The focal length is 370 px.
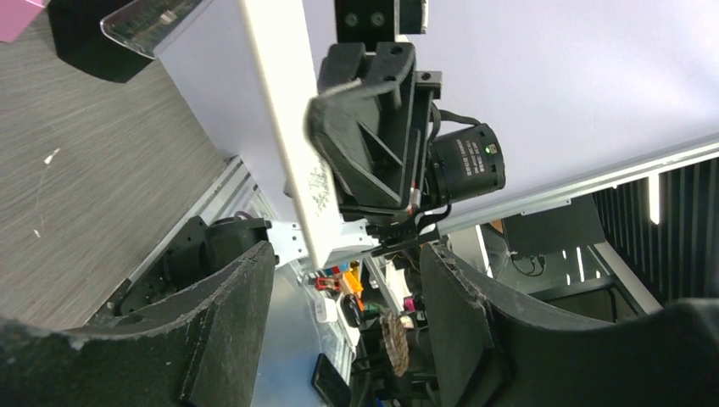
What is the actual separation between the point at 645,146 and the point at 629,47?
0.191 m

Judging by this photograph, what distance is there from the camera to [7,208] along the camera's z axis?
34.1 centimetres

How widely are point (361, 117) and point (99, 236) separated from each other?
0.397 meters

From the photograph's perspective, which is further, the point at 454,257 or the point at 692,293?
the point at 692,293

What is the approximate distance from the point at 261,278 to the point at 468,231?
82.7 cm

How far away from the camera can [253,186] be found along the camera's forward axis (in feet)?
2.527

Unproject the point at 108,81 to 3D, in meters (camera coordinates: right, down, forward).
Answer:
(-0.344, -0.168, 0.498)

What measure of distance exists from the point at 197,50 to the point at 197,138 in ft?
0.504

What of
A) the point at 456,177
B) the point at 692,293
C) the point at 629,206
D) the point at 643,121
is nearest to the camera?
the point at 456,177

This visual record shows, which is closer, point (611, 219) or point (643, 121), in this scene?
point (643, 121)

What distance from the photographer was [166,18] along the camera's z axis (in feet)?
1.480

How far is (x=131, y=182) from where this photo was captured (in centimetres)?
48.2

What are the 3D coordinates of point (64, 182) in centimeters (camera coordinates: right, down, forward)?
(-32.4, -2.4, 39.9)

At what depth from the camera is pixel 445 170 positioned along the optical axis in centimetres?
27.4

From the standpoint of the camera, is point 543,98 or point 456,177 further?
point 543,98

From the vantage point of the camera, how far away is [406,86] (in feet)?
0.683

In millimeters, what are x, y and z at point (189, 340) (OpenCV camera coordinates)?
(-33, 26, 71)

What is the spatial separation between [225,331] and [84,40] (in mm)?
506

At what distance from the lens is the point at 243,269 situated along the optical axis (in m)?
0.109

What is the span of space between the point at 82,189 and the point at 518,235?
87.5 cm

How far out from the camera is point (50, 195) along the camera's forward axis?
38.0cm

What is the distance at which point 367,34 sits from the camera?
24.3 centimetres

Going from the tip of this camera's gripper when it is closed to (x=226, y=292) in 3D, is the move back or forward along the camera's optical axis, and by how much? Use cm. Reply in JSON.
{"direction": "back", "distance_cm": 5.7}

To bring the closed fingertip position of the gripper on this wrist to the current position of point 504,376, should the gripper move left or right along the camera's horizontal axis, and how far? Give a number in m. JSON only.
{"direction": "right", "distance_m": 0.032}

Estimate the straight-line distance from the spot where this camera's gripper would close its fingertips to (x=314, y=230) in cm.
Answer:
1.7

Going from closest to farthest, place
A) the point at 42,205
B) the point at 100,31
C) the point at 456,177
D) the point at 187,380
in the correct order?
the point at 187,380 → the point at 456,177 → the point at 42,205 → the point at 100,31

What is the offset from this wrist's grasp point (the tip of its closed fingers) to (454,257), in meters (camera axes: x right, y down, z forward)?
(0.035, -0.001, -0.028)
